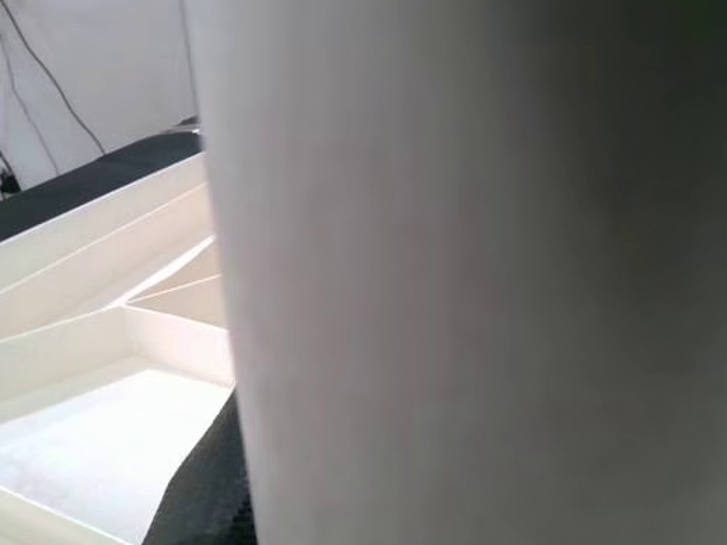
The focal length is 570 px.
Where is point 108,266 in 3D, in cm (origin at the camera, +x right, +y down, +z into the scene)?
(-15.3, -0.3, 34.3)

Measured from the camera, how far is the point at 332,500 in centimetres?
6.1

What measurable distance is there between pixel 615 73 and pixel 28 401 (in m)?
0.274

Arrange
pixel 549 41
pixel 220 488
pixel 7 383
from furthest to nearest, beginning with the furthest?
1. pixel 7 383
2. pixel 220 488
3. pixel 549 41

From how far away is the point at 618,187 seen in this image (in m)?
0.044

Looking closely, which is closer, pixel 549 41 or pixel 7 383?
pixel 549 41

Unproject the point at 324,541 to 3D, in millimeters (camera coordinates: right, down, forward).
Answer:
(-4, 30, 63)

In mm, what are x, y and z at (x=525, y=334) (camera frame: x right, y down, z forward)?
(14, 5, 49)

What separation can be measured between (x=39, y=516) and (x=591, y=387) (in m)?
0.183

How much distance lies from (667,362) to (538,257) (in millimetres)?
15

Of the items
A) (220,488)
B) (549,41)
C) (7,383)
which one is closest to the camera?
(549,41)

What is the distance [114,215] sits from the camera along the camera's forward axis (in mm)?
366

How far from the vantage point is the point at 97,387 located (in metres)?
0.258

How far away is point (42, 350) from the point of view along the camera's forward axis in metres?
0.258

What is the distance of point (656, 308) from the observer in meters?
0.047

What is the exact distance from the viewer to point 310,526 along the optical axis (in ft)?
0.207

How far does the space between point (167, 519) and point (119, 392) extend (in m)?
0.212

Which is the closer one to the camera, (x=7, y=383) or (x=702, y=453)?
(x=702, y=453)

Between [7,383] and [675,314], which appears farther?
[7,383]

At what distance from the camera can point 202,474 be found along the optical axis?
0.068 m

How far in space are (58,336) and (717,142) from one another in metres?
0.279

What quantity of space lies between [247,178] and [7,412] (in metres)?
0.244

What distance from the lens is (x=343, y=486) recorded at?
6.0cm
